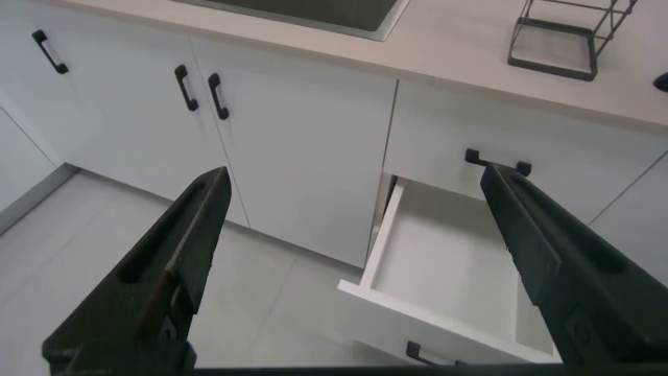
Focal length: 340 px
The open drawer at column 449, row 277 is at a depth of 70.2 cm.
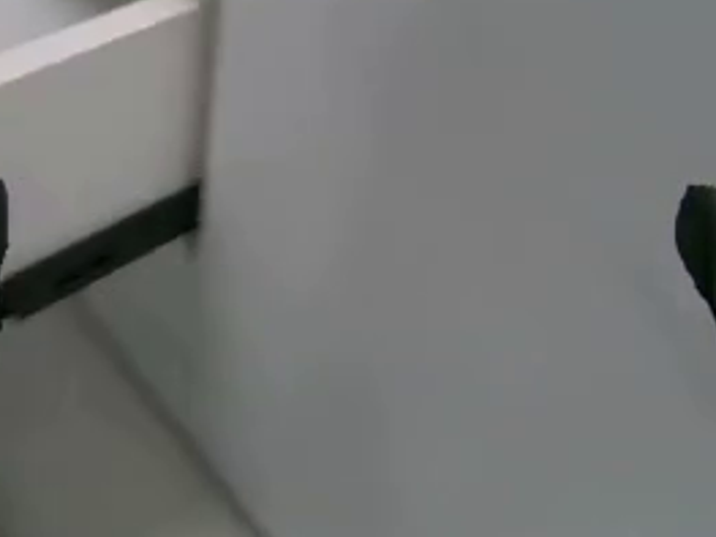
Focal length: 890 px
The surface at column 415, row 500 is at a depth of 40.8 cm.
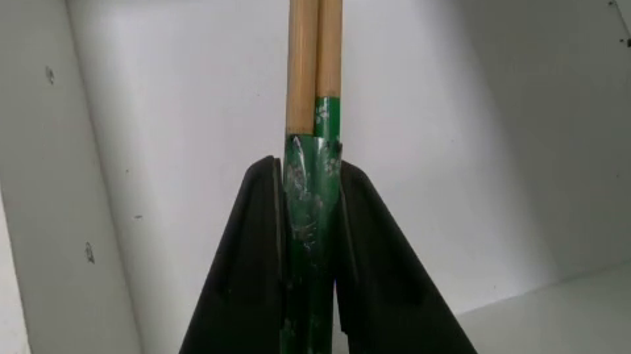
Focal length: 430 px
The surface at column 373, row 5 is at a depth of 32.6 cm.
